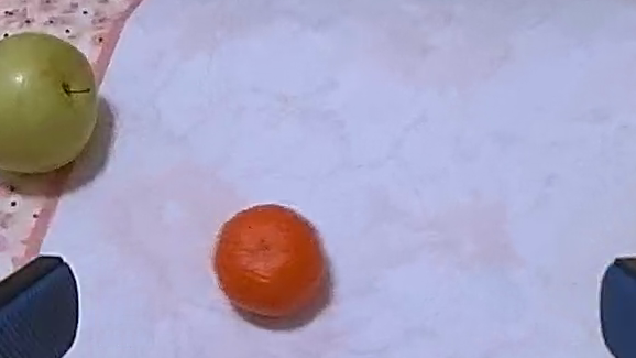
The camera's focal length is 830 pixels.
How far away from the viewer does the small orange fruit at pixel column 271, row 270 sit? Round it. approximately 0.25 meters
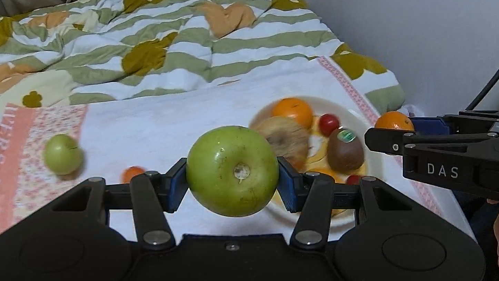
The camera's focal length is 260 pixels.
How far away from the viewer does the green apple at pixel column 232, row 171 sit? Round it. approximately 0.12 meters
